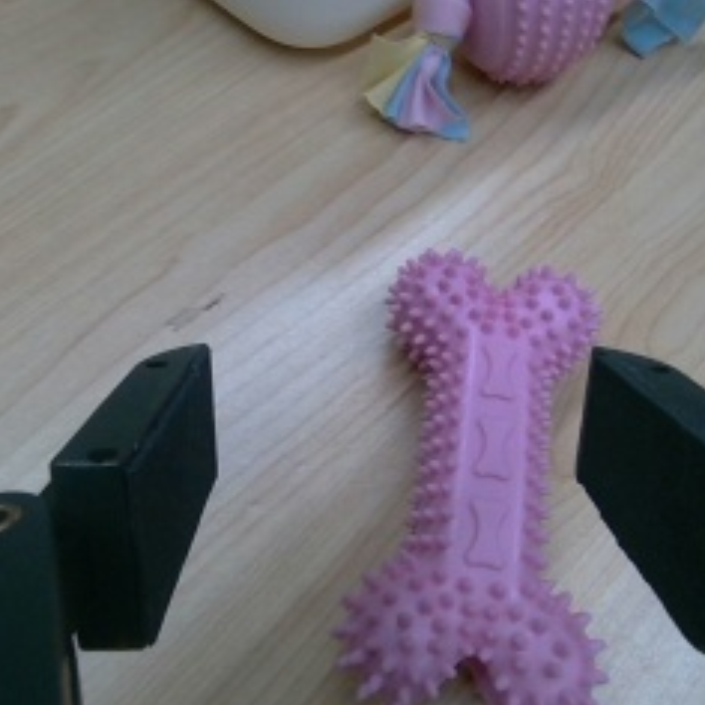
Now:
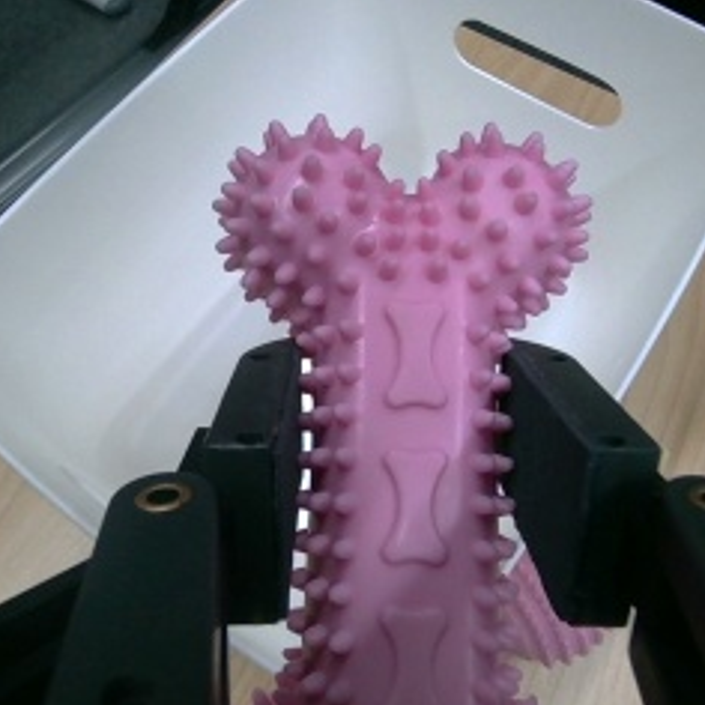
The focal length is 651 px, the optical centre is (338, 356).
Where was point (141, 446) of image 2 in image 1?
out of view
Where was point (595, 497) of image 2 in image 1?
on the gripper
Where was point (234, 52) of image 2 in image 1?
out of view
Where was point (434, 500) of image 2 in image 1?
moved
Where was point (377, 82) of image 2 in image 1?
out of view
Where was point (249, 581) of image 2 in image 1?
on the gripper
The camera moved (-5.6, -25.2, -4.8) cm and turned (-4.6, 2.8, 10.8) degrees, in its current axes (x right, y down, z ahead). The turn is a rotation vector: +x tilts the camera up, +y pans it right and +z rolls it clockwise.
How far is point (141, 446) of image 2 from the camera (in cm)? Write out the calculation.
Same point in image 1: out of view, so can't triangulate
Depth ≈ 31.3 cm
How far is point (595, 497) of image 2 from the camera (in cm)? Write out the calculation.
Same point in image 1: it moves with the camera, so can't triangulate
Depth ≈ 7.0 cm
